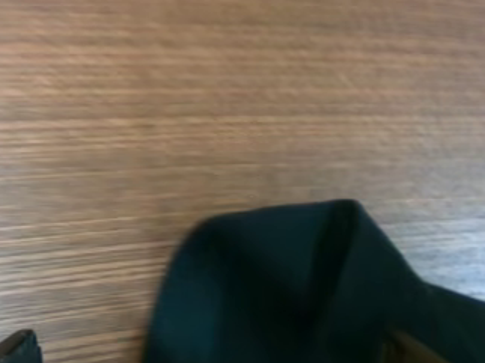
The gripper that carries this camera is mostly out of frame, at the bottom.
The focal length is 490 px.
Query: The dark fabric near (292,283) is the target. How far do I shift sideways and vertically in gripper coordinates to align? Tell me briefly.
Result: You'd move 0.026 m right and 0.029 m down.
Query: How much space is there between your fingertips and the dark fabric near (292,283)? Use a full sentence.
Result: The separation between the fingertips and the dark fabric near (292,283) measures 0.072 m.
